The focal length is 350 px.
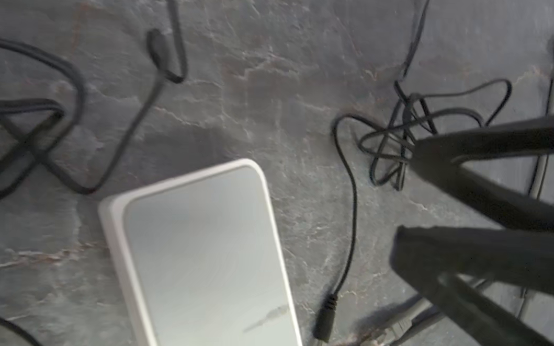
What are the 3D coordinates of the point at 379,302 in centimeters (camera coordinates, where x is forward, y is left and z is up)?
(24.6, -6.8, -8.3)

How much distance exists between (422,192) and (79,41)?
0.806ft

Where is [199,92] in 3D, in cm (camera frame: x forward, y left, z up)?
(16.9, 3.8, 3.5)

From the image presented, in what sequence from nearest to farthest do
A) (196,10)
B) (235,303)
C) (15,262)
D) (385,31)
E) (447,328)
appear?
(15,262)
(235,303)
(196,10)
(385,31)
(447,328)

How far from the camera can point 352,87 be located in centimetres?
23.9

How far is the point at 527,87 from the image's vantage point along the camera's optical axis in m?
0.416

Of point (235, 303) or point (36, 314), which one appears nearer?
point (36, 314)

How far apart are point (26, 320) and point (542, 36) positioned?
535 mm

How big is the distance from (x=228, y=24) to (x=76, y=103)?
0.085m

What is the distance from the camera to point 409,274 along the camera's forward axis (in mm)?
110

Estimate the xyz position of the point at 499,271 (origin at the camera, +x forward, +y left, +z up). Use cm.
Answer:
(9.3, -5.4, -2.3)

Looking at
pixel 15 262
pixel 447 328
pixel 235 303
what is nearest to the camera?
pixel 15 262

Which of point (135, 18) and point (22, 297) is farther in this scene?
point (135, 18)

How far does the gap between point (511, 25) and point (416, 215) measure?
0.237 m

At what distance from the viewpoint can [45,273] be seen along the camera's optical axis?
0.395 feet

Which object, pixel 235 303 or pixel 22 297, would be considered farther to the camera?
pixel 235 303

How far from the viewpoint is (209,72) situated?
6.82 inches

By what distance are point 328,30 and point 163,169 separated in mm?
134

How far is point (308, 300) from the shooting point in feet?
0.672

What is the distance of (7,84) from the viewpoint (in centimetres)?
11.8

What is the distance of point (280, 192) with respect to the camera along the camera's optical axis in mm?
196

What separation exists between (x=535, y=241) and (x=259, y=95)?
13.4 cm

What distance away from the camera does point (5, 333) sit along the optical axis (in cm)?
11.0
